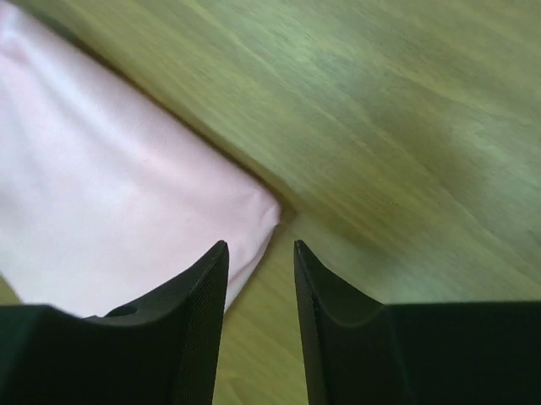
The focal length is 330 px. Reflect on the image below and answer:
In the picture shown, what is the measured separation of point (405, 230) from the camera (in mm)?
167

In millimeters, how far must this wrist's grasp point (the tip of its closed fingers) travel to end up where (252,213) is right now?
29

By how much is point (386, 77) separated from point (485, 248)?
0.304ft

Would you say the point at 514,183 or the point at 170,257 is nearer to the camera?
the point at 514,183

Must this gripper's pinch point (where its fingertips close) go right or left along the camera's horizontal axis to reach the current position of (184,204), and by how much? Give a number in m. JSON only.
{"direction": "left", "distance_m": 0.042}

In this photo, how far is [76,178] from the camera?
0.212 m

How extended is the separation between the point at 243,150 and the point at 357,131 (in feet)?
0.214

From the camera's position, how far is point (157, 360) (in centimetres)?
6.1

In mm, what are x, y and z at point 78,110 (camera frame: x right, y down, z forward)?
(-113, -55, 190)

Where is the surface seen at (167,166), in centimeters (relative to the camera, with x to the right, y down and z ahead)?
(-5.6, -2.0, 17.6)

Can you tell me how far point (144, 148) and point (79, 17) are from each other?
4.40 inches

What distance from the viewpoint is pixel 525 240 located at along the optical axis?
147mm

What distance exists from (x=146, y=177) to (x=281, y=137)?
77 millimetres

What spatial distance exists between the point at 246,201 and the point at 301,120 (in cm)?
5.1

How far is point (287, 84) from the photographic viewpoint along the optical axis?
171mm

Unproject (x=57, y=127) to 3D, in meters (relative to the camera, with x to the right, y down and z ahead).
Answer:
(-0.134, -0.048, 0.205)

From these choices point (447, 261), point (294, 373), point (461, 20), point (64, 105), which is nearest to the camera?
point (461, 20)

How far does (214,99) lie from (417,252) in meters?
0.138

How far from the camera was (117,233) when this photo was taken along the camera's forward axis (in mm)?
208

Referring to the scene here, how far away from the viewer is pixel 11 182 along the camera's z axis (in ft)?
0.782

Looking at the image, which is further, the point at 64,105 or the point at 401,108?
the point at 64,105

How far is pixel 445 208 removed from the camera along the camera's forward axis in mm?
157

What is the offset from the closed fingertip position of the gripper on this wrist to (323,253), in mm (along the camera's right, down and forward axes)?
(34, 8, 38)

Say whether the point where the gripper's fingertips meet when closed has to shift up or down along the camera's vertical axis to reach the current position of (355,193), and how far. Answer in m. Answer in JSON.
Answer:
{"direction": "up", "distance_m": 0.025}

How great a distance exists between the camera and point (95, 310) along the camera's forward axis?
0.769 feet

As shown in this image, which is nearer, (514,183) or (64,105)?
(514,183)

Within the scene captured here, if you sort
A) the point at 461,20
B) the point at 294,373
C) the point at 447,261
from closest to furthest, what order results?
1. the point at 461,20
2. the point at 447,261
3. the point at 294,373
